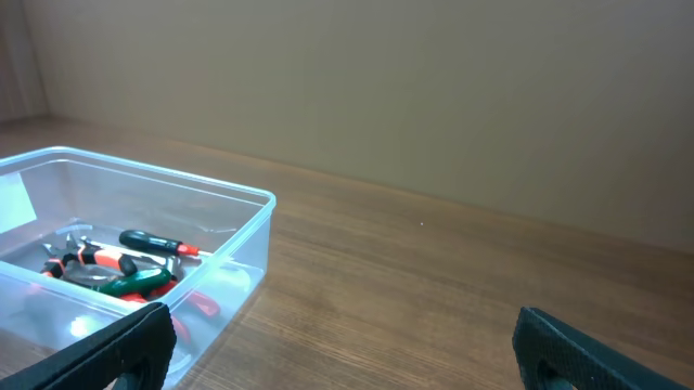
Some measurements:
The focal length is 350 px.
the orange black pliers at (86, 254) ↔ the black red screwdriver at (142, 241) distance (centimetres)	5.5
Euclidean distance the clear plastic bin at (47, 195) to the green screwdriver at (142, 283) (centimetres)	21.1
